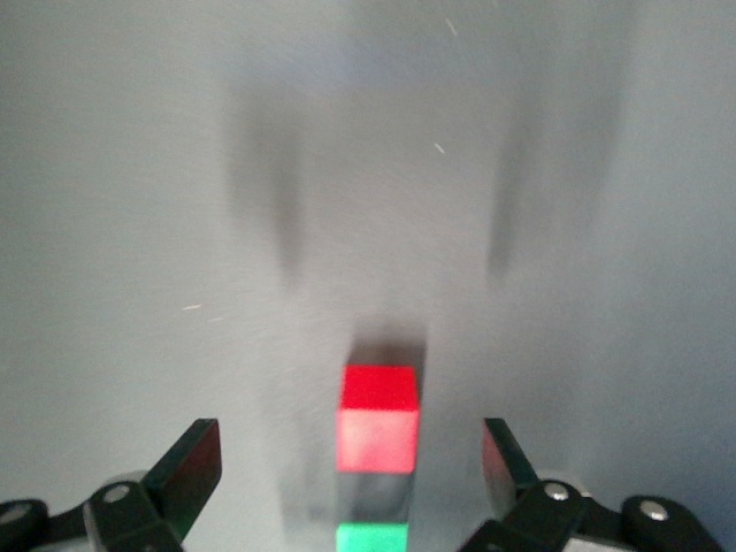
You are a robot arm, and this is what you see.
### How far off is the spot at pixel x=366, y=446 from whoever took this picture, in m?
0.190 m.

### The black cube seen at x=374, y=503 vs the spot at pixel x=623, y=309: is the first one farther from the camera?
Yes.

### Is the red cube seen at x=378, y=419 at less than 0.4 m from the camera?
Yes.

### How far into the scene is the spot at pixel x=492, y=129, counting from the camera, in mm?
187 mm.

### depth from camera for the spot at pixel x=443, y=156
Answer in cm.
19.0 cm.

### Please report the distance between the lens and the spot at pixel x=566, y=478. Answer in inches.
9.4 in.

